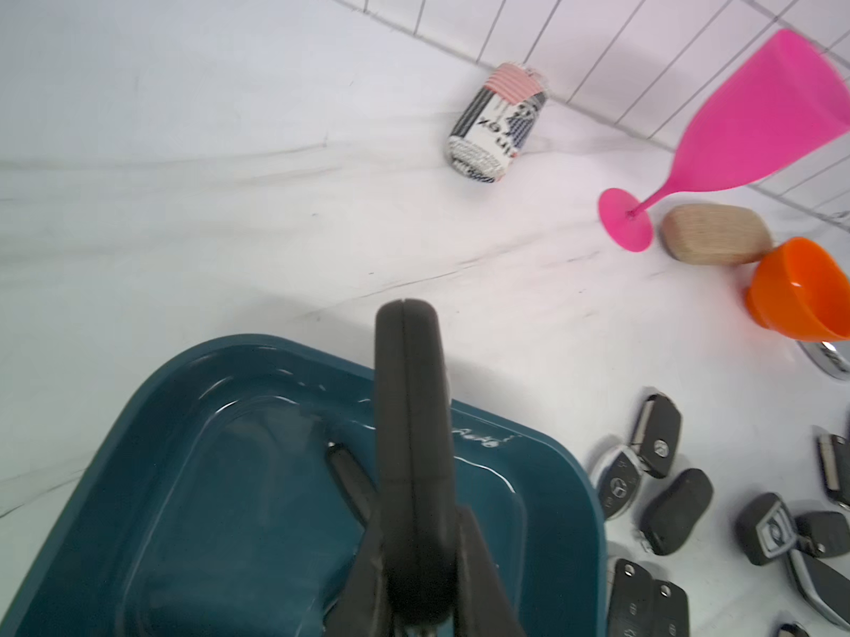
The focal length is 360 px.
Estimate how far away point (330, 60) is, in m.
0.322
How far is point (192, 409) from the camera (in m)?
0.198
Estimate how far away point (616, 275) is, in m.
0.362
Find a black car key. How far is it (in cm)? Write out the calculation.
Position in the image: (671, 516)
Edge pixels: (660, 494), (693, 526)
Size in the image = √((693 − 660)² + (526 − 494)²) = 46 px
Physical size ≈ 3.4 cm
Distance = focal length × physical size ÷ size in the image = 360 × 3.4 ÷ 46 = 26.6 cm
